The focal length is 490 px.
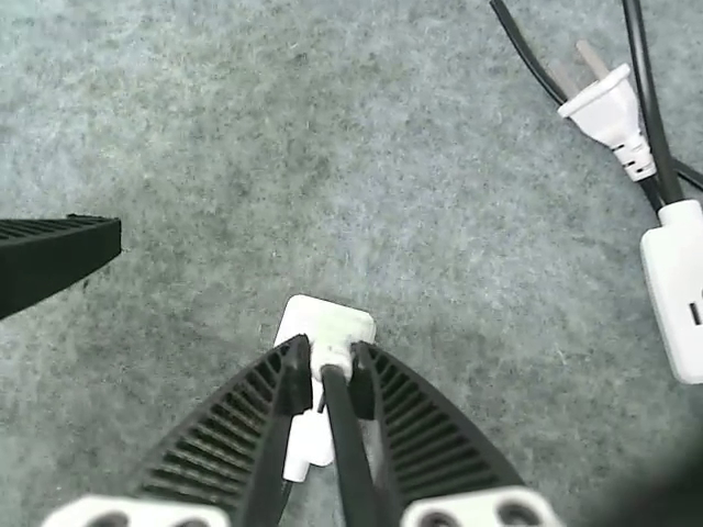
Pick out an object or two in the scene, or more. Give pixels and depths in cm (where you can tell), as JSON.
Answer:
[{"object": "white block", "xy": [324, 327]}, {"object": "loose two-prong plug", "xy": [604, 105], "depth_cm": 17.0}, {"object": "grey table", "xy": [274, 132], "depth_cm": 19.6}, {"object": "white socket", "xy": [674, 296], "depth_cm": 15.4}]

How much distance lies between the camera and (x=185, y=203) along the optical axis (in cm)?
19.1

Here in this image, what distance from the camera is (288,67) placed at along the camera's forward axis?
0.202 m

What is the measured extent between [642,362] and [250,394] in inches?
5.33

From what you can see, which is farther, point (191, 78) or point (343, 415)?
point (191, 78)

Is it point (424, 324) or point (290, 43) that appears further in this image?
point (290, 43)

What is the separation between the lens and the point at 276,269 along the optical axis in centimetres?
18.3

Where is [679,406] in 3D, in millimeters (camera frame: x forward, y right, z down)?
(165, 106, 48)

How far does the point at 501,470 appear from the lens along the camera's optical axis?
8.3cm

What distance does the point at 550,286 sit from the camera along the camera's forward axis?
17.7 cm

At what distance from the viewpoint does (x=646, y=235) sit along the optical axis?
0.164 m

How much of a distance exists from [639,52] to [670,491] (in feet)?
0.485

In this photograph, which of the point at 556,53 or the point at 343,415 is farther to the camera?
the point at 556,53

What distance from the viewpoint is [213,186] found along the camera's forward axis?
19.2cm

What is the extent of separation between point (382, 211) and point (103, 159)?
11.3 centimetres

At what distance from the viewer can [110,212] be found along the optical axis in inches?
7.56

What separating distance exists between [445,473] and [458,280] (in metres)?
0.102

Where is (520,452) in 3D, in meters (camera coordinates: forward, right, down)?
(0.165, 0.052, 0.063)
